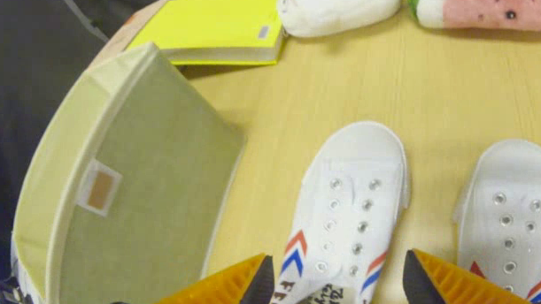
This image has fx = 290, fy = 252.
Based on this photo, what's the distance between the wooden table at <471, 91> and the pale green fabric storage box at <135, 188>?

13.2 inches

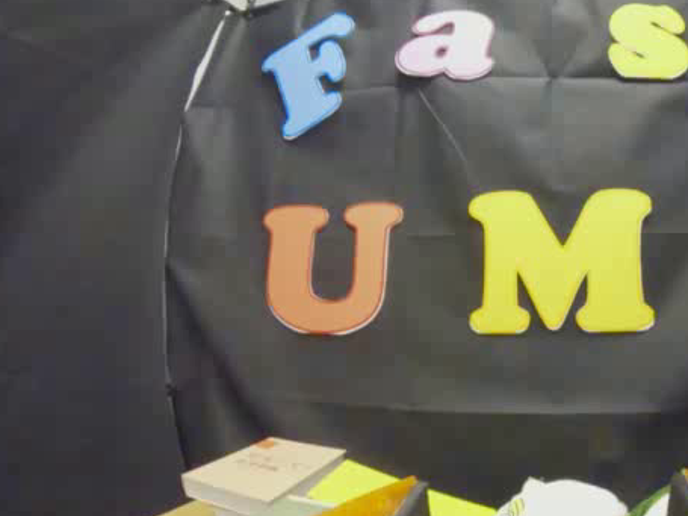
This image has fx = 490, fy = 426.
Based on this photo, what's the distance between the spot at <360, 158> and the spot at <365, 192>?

3.6 inches

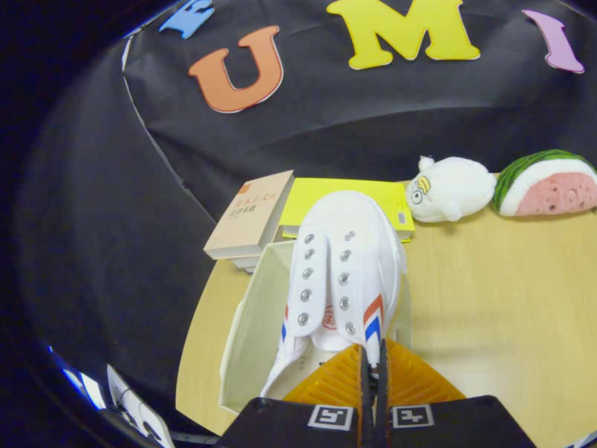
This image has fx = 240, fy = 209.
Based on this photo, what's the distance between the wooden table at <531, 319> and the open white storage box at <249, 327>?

16.2 inches

